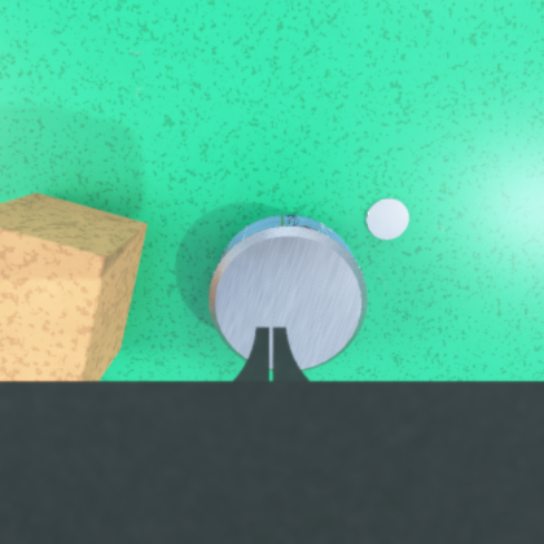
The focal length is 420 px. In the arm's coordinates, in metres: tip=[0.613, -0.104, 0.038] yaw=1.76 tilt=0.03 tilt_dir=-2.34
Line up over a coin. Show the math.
Coin: at (387, 218)
Going straight down, the gripper lands at: (273, 254)
Error right in the picture ≈ 0.066 m
Error up in the picture ≈ 0.012 m
Picture right, in the arm's axes = (cos(yaw), sin(yaw)) = (cos(1.76), sin(1.76)) = (-0.188, 0.982)
Picture up, in the arm's axes = (-sin(yaw), cos(yaw)) = (-0.982, -0.188)
Move = error right × picture right + error up × picture up = 0.066 × (-0.188, 0.982) + 0.012 × (-0.982, -0.188) = (-0.024, 0.063) m
Target = tip + move = (0.613, -0.104) + (-0.024, 0.063) = (0.589, -0.041) m
Distance to move = √((-0.024)² + 0.063²) = 0.067 m
Already lined up (within 0.02 m)? 0.067 ≥ 0.02, so no
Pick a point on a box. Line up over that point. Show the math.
Box: at (40, 290)
Going straight down, the gripper lands at: (273, 254)
Error right in the picture ≈ -0.104 m
Error up in the picture ≈ -0.009 m
Picture right, in the arm's axes = (cos(yaw), sin(yaw)) = (cos(1.76), sin(1.76)) = (-0.188, 0.982)
Picture up, in the arm's axes = (-sin(yaw), cos(yaw)) = (-0.982, -0.188)
Move = error right × picture right + error up × picture up = -0.104 × (-0.188, 0.982) + (-0.009) × (-0.982, -0.188) = (0.028, -0.100) m
Target = tip + move = (0.613, -0.104) + (0.028, -0.100) = (0.641, -0.204) m
Distance to move = √(0.028² + (-0.100)²) = 0.104 m
Already lined up (within 0.02 m)? 0.104 ≥ 0.02, so no
